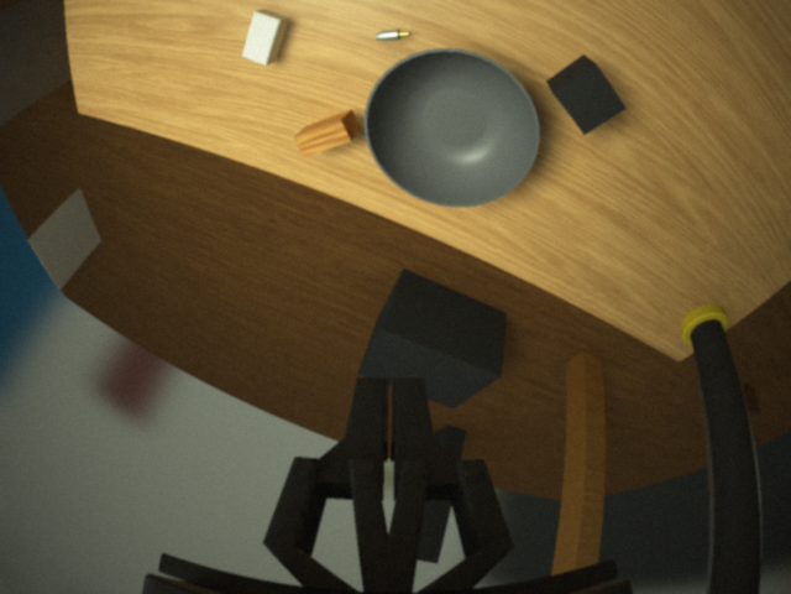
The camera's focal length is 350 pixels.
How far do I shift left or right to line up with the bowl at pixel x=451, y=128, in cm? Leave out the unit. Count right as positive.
+6.0
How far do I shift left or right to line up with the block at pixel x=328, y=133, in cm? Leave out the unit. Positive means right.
-7.0
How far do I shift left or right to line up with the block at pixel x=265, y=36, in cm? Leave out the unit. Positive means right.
-13.3
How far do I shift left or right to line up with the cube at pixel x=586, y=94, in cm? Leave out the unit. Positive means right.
+16.1
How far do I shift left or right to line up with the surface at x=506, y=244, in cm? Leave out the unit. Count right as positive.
+14.5
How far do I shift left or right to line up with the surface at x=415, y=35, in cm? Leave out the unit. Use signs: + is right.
+2.1
